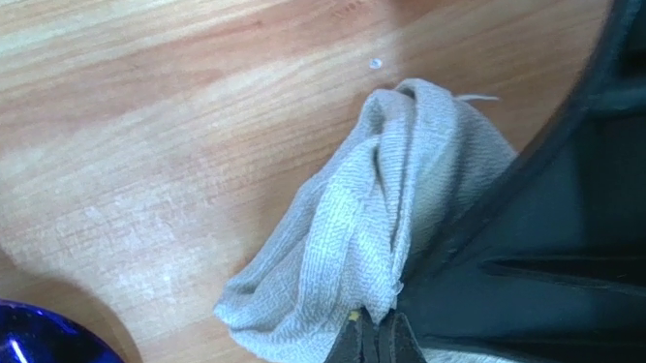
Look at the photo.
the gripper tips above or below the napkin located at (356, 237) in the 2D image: below
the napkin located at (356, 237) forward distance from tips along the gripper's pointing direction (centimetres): 1.8
